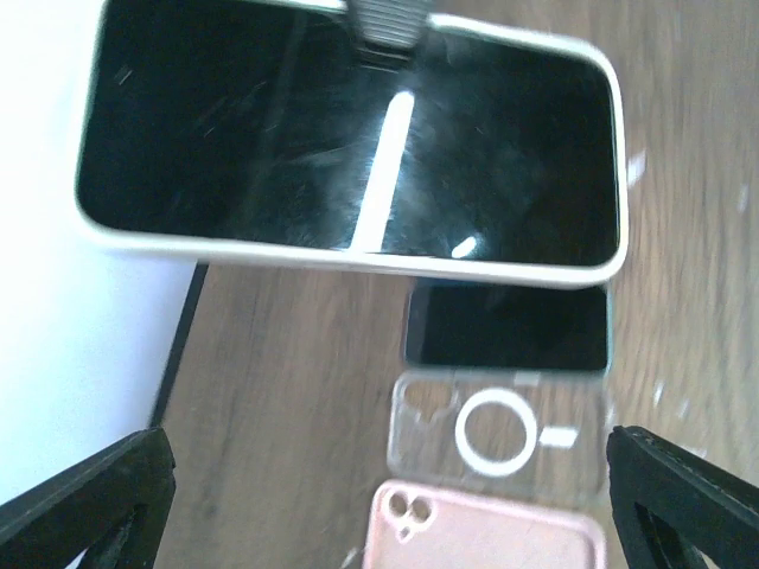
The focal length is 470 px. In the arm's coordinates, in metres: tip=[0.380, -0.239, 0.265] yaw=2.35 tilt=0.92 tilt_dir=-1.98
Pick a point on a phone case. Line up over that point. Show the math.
Phone case: at (422, 526)
Spot straight below the gripper: (555, 472)
Error right in the image ≈ -0.093 m
Error up in the image ≈ -0.035 m
Image right, in the arm's axes = (cos(yaw), sin(yaw)) = (cos(2.35), sin(2.35)) = (-0.703, 0.711)
Image up, in the arm's axes = (-sin(yaw), cos(yaw)) = (-0.711, -0.703)
Move = error right × image right + error up × image up = -0.093 × (-0.703, 0.711) + (-0.035) × (-0.711, -0.703) = (0.090, -0.042) m
Target = tip + move = (0.380, -0.239) + (0.090, -0.042) = (0.470, -0.281) m
Length of the move = √(0.090² + (-0.042)²) = 0.099 m
Lined up before the move (within 0.02 m)? 0.099 ≥ 0.02, so no
